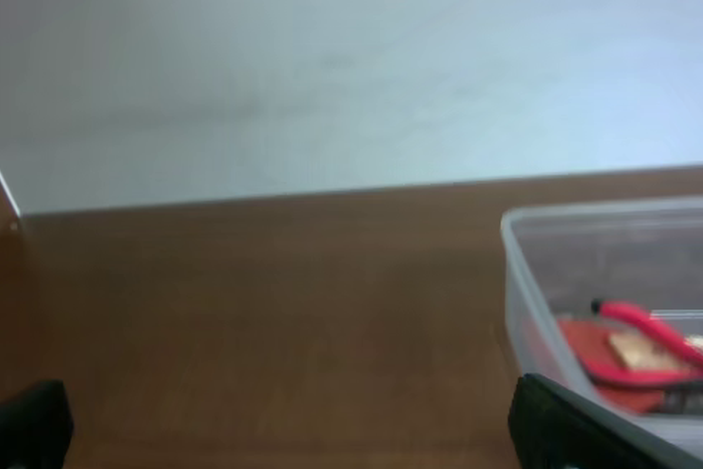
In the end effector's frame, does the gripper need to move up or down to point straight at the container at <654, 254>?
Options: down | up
down
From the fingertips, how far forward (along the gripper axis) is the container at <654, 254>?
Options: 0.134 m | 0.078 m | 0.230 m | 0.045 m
0.230 m
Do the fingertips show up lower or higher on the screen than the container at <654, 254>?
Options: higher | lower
lower
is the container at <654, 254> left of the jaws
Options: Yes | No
No
